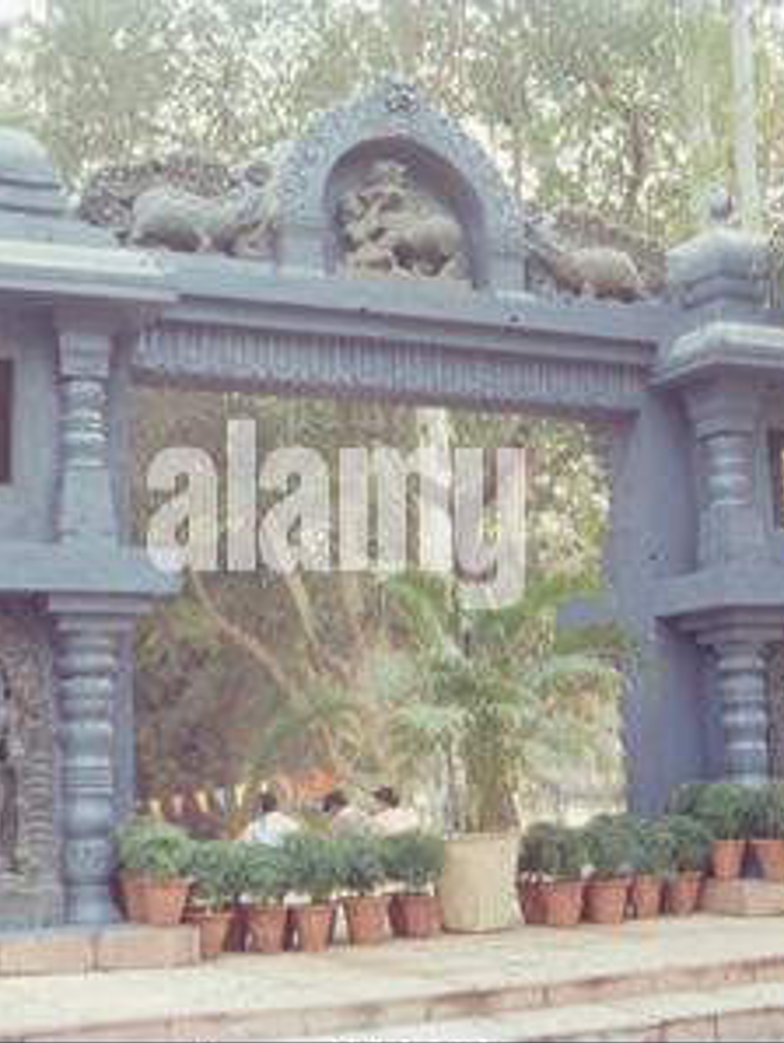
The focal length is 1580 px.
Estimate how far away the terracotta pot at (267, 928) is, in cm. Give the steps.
Endpoints: (268, 902), (268, 954)
Physical size ≈ 30.3 cm
Size in pixels = 954 - 902 = 52 px
Distance = focal length × physical size / size in pixels = 1580 × 30.3 / 52 = 920.7 cm
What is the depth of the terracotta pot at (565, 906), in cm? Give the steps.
Endpoints: (562, 879), (562, 927)
Physical size ≈ 31.0 cm
Size in pixels = 927 - 879 = 48 px
Distance = focal length × physical size / size in pixels = 1580 × 31.0 / 48 = 1020.4 cm
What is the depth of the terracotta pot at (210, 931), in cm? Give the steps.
Endpoints: (210, 908), (210, 960)
Physical size ≈ 29.5 cm
Size in pixels = 960 - 908 = 52 px
Distance = focal length × physical size / size in pixels = 1580 × 29.5 / 52 = 896.3 cm
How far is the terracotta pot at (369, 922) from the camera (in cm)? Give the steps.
Endpoints: (366, 894), (366, 944)
Physical size ≈ 30.8 cm
Size in pixels = 944 - 894 = 50 px
Distance = focal length × physical size / size in pixels = 1580 × 30.8 / 50 = 973.3 cm
